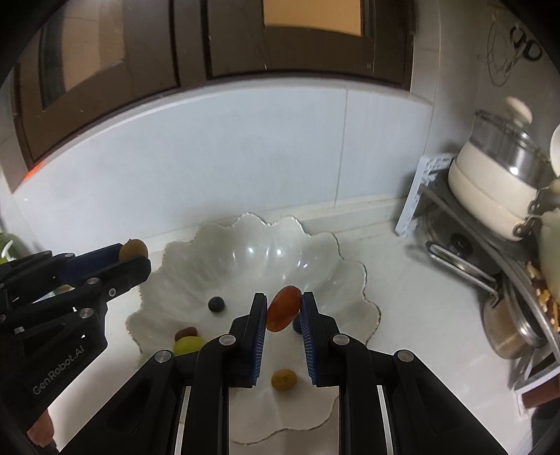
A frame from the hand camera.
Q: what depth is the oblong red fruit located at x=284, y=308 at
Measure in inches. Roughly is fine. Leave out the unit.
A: 5
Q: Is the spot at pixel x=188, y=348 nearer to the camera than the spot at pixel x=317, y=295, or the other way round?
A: spot at pixel x=188, y=348
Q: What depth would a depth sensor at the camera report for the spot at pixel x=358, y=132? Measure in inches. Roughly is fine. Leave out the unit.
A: 11
